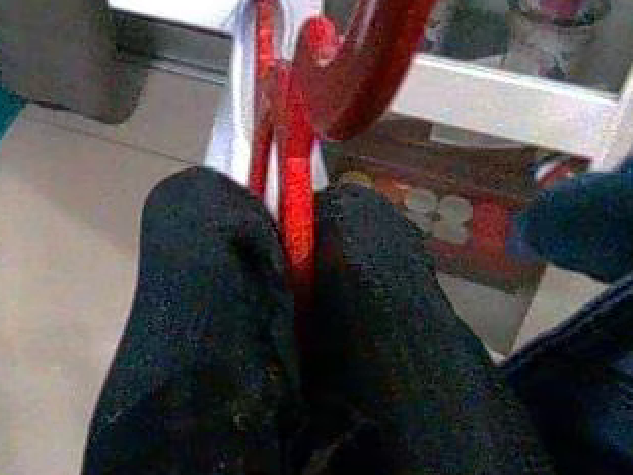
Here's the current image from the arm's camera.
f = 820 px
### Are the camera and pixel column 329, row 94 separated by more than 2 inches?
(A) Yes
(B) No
(A)

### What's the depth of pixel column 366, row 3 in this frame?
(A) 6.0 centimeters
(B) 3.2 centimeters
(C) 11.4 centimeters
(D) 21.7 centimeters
(A)

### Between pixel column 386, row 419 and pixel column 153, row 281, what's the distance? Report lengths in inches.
0.9 inches.

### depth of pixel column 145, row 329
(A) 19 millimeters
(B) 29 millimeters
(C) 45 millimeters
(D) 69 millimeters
(D)

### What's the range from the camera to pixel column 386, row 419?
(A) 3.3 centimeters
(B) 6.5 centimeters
(B)

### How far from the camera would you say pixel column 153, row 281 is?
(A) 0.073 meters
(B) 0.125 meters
(A)

